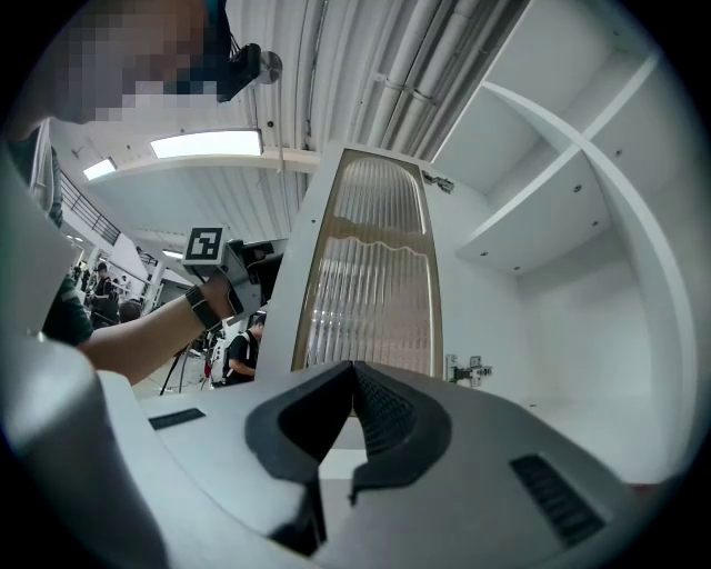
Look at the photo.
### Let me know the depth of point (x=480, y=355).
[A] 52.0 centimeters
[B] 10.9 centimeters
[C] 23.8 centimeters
C

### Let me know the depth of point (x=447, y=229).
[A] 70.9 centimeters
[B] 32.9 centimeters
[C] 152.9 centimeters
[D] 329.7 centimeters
B

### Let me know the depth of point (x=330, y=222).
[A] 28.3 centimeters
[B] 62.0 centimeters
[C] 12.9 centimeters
A

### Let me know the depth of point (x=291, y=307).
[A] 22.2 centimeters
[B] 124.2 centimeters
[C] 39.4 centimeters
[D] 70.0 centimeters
A

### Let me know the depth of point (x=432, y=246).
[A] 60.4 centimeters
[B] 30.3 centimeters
B

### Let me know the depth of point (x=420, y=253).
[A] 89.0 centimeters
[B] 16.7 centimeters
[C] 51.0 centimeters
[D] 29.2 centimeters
D

